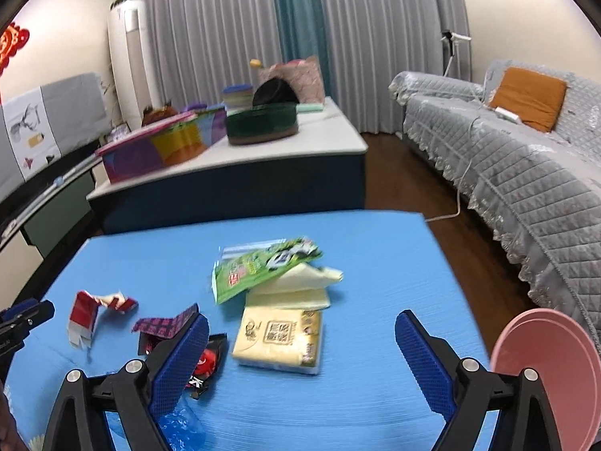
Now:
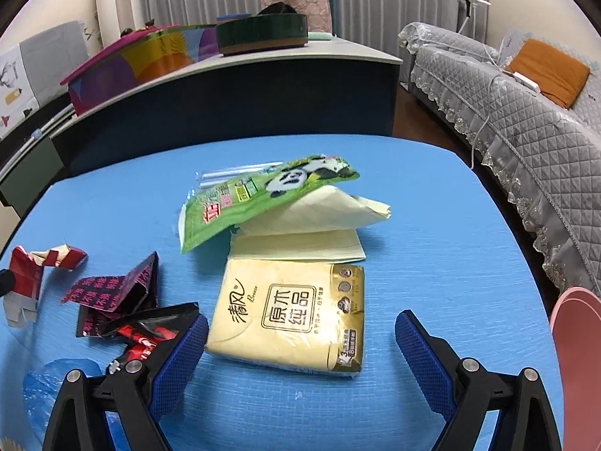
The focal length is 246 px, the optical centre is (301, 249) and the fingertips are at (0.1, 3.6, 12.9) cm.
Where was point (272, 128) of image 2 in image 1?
[272, 209]
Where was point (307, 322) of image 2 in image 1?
[287, 340]
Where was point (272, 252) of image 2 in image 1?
[271, 303]
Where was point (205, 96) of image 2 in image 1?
[220, 185]
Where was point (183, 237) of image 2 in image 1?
[216, 294]
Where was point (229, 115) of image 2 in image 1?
[239, 200]
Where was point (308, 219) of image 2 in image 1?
[290, 284]
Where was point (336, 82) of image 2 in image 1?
[318, 173]
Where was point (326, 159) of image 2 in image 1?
[304, 243]
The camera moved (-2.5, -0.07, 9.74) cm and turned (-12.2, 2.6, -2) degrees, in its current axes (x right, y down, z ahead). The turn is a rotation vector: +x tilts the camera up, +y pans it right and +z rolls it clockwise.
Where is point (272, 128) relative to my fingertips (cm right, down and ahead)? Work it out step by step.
Match in image 1: (272, 209)
Lens distortion: too large to triangulate
Estimated depth ≈ 26.8 cm
Right of the camera ≈ -3.4 cm
Down from the camera ≈ -14.5 cm
From the fingertips = (right, down, depth) - fingertips = (-3.4, -14.5, 26.8) - (0.1, 3.6, 12.9) = (-3.5, -18.1, 13.9) cm
Between the fingers? no
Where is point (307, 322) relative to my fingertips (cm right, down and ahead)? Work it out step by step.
Match in image 1: (287, 340)
Lens distortion: too large to triangulate
Estimated depth ≈ 10.3 cm
Right of the camera = (x - centre x) × depth / focal length = (307 - 301) × 10.3 / 246 = 0.3 cm
Down from the camera = (y - centre y) × depth / focal length = (322 - 249) × 10.3 / 246 = 3.1 cm
From the fingertips = (right, down, depth) - fingertips = (0.3, 3.1, 10.3) - (0.1, 3.6, 12.9) = (0.2, -0.5, -2.6) cm
Between the fingers? maybe
